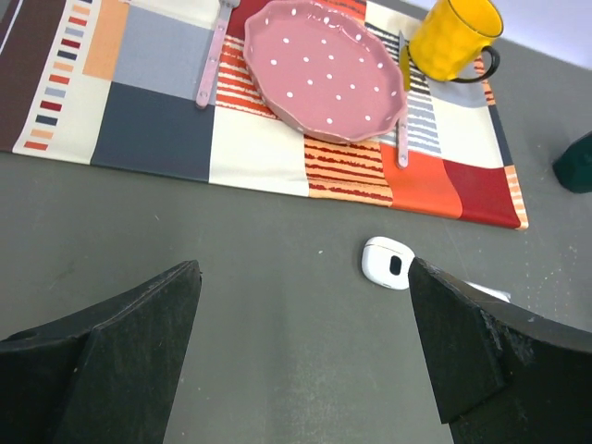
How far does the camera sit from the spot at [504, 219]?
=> Roughly 428 mm
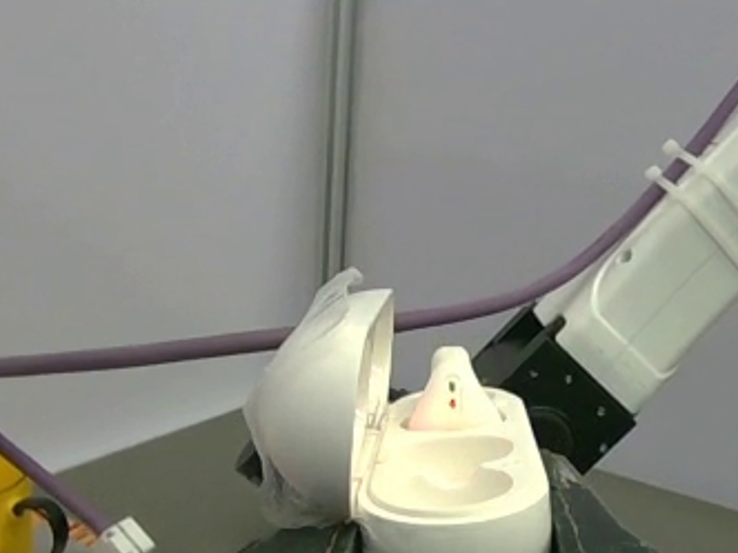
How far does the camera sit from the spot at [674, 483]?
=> Roughly 855 mm
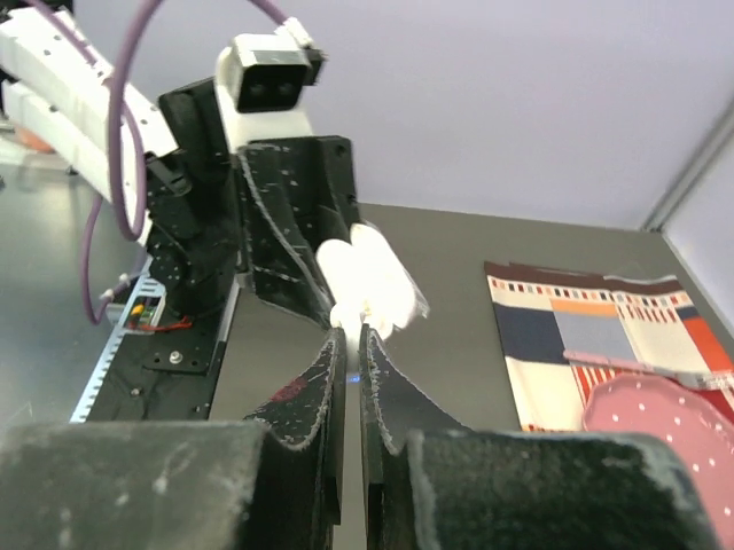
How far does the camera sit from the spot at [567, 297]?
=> Roughly 657 mm
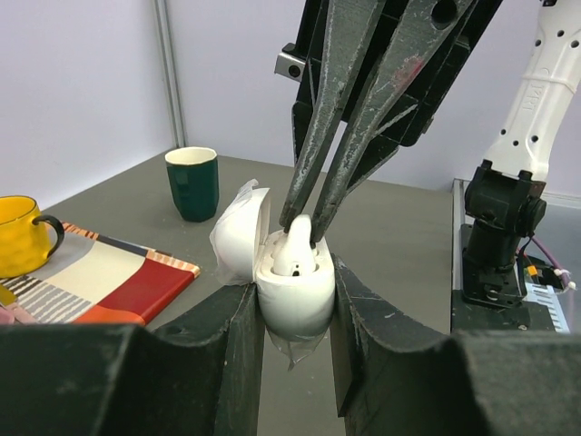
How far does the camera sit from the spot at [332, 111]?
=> Roughly 112 mm
